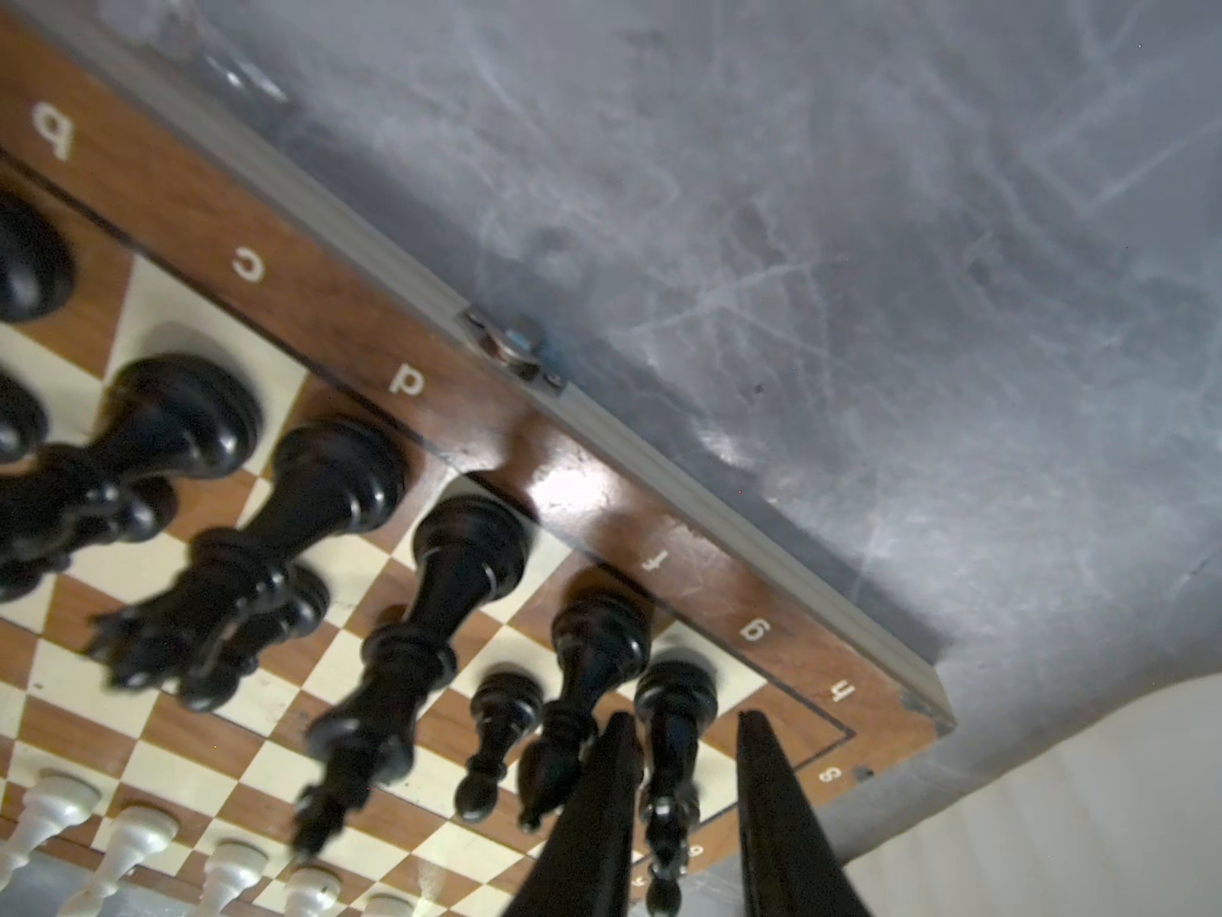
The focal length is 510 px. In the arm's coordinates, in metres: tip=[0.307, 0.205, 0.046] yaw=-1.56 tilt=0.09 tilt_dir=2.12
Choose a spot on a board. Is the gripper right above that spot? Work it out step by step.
Board: at (221, 281)
Spot straight below the gripper: (684, 674)
Error right in the picture ~ -0.068 m
Error up in the picture ~ 0.072 m
Picture right, in the arm's axes = (cos(yaw), sin(yaw)) = (cos(-1.56), sin(-1.56)) = (0.011, -1.000)
Picture up, in the arm's axes = (-sin(yaw), cos(yaw)) = (1.000, 0.011)
Move = error right * picture right + error up * picture up = -0.068 * (0.011, -1.000) + 0.072 * (1.000, 0.011) = (0.071, 0.069) m
New position = tip + move = (0.307, 0.205) + (0.071, 0.069) = (0.378, 0.274) m
Distance to move = sqrt(0.071**2 + 0.069**2) = 0.099 m
Lined up (within 0.02 m)? 0.099 >= 0.02, so no
